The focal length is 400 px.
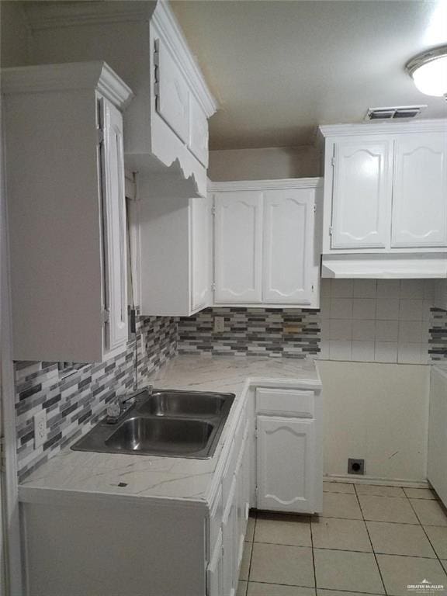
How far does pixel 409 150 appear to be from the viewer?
2385 mm

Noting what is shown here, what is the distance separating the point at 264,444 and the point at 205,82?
199 cm

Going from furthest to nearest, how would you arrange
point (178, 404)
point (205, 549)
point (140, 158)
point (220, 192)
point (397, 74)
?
point (220, 192) > point (178, 404) > point (397, 74) > point (140, 158) > point (205, 549)

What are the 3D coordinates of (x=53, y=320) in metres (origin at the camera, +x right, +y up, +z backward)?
(-0.52, -0.07, -1.20)

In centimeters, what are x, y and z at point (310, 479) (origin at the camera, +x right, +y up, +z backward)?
(52, -108, -236)

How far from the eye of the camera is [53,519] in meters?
1.26

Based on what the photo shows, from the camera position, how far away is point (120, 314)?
1305mm

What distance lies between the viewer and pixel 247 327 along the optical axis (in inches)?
117

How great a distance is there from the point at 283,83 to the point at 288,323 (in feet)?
5.24

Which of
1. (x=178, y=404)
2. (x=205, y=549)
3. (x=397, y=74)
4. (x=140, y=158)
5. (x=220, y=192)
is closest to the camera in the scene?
(x=205, y=549)

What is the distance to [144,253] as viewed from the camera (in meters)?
2.03

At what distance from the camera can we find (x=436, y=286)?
2693mm

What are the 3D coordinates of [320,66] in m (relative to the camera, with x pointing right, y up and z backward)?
(0.42, 1.00, -1.72)

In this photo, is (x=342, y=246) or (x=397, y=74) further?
(x=342, y=246)

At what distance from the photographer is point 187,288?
2033mm

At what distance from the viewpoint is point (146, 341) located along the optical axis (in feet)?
7.89

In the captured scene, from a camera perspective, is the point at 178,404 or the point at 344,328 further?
the point at 344,328

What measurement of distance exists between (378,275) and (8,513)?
211cm

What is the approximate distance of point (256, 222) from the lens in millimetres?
2607

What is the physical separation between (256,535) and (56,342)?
5.88 feet

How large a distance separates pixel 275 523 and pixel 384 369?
1.27 m

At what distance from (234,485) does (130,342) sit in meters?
0.91

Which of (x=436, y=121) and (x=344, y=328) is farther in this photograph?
(x=344, y=328)
